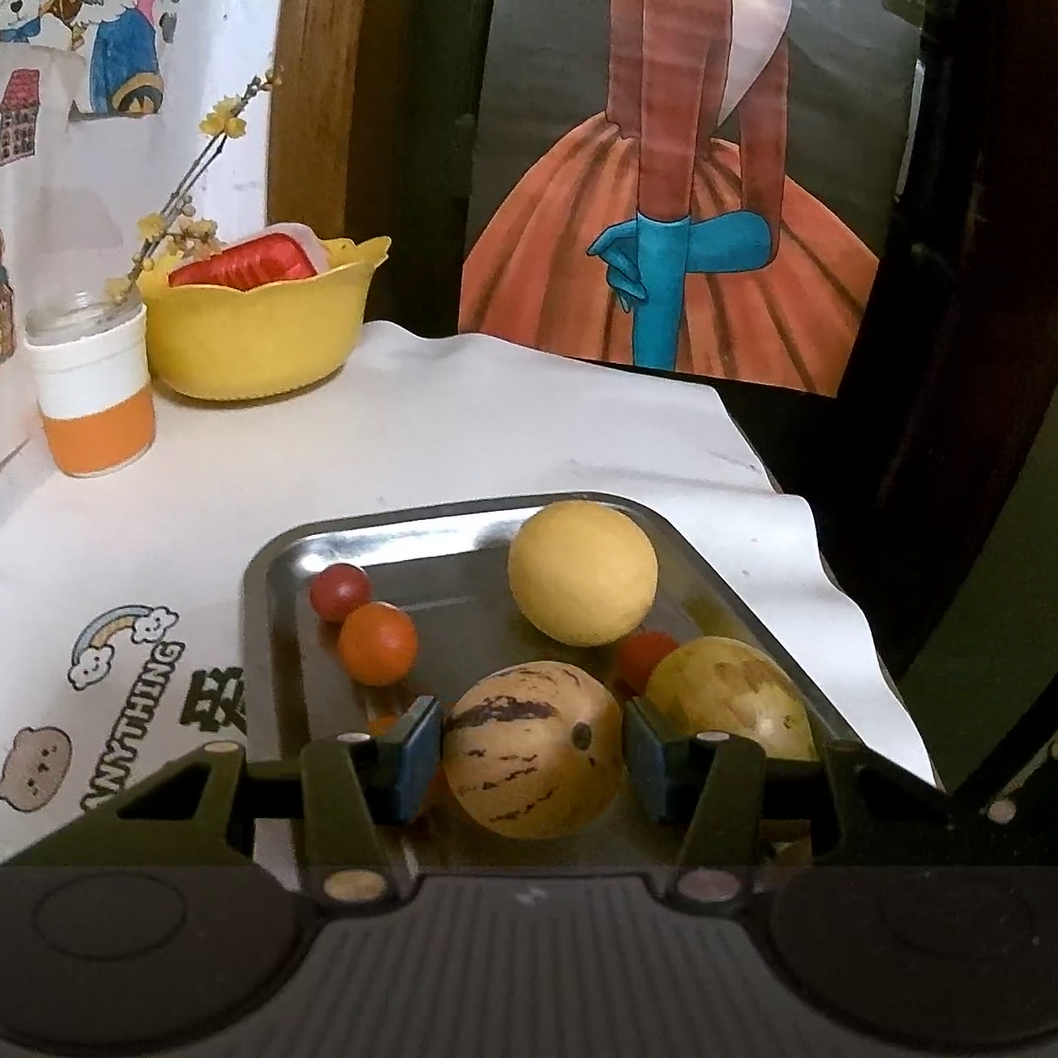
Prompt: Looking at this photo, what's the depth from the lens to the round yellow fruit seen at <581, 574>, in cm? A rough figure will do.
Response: About 22 cm.

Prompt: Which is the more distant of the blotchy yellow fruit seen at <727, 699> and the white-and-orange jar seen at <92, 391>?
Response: I think the white-and-orange jar.

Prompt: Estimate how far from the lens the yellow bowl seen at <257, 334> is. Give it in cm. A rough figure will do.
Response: It's 34 cm away.

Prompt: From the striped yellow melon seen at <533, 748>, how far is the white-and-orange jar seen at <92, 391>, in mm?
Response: They're about 323 mm apart.

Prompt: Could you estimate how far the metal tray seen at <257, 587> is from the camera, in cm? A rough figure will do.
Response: The camera is 23 cm from the metal tray seen at <257, 587>.

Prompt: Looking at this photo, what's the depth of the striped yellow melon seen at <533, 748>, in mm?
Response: Looks like 137 mm.

